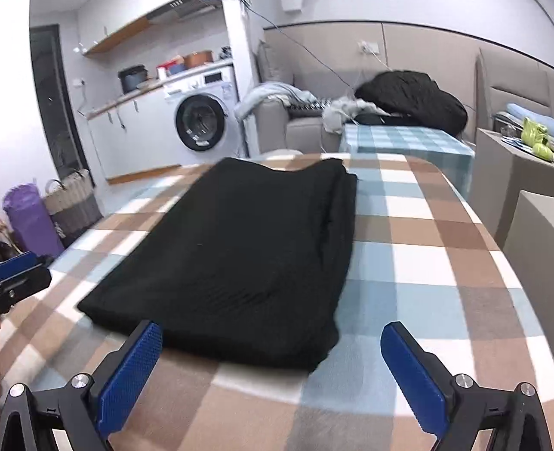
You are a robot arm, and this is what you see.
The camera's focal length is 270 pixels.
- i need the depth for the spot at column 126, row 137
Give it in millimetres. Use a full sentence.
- The scene depth at the spot at column 126, row 137 is 2253 mm.
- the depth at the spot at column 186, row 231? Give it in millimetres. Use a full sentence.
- The camera sees the spot at column 186, row 231 at a depth of 342 mm.
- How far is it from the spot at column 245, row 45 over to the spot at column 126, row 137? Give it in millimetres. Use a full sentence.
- Taking depth into account, the spot at column 245, row 45 and the spot at column 126, row 137 are 1460 mm apart.
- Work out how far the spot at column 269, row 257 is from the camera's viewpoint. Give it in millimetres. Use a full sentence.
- The camera is separated from the spot at column 269, row 257 by 268 mm.
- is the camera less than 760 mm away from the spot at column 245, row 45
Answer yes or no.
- no
